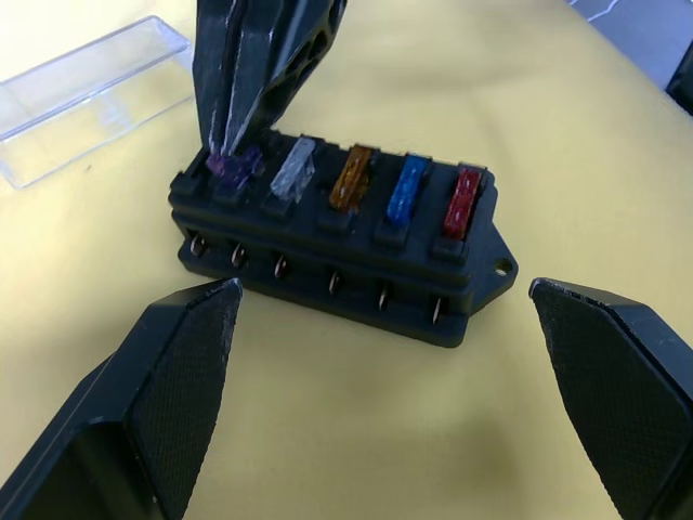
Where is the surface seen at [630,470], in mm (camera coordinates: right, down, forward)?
(44, 33, 67)

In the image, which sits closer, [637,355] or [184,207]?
[637,355]

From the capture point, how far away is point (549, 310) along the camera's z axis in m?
0.094

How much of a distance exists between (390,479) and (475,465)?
0.84 inches

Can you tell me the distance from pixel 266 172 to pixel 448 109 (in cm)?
9.7

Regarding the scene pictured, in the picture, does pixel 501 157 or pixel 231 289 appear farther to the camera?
pixel 501 157

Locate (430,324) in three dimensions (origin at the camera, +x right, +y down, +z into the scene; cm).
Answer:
(2.4, 1.9, 12.4)

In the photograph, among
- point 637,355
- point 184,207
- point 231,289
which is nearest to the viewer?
point 637,355

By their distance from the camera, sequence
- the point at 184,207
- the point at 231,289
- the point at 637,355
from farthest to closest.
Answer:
the point at 184,207 → the point at 231,289 → the point at 637,355

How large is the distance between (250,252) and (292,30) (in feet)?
0.215

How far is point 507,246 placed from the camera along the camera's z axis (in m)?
0.148

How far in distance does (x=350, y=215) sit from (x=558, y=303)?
2.22 inches

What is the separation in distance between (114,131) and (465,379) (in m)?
0.178

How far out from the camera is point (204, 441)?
0.076 meters

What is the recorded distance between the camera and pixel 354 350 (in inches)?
5.24

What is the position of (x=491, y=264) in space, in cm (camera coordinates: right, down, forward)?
(4.5, 0.2, 13.5)

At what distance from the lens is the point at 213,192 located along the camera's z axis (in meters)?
0.128

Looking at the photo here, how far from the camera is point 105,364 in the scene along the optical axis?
0.214 ft

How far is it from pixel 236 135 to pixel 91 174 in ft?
0.350

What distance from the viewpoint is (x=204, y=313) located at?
80mm

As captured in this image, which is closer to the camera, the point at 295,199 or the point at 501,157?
the point at 295,199

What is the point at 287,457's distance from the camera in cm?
11.1

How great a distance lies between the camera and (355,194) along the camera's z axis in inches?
4.90
